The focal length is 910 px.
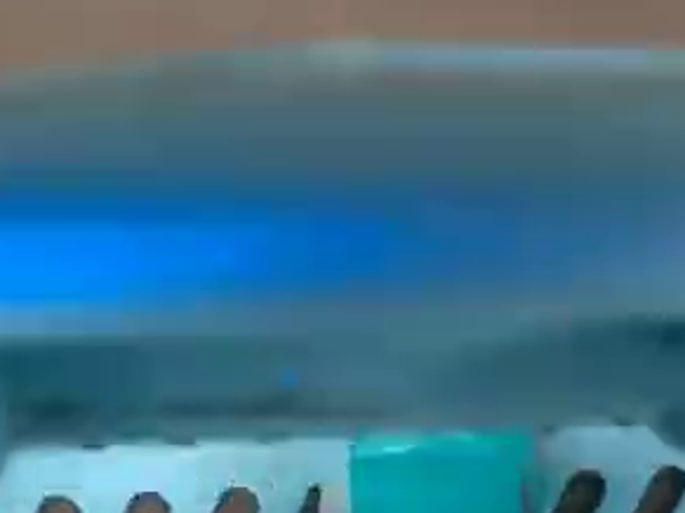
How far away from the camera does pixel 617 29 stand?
0.663 ft

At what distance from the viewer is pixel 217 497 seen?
228 mm

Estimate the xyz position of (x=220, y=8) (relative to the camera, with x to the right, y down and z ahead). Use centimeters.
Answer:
(-2.5, -5.2, 20.5)

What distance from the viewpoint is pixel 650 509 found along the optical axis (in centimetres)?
22.4

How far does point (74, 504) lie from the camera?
0.752ft

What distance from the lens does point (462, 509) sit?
0.585ft

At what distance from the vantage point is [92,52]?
0.683 ft

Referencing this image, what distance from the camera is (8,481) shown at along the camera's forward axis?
0.229 m

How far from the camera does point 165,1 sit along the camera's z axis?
20.6 cm

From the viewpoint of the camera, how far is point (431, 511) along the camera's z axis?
180 mm
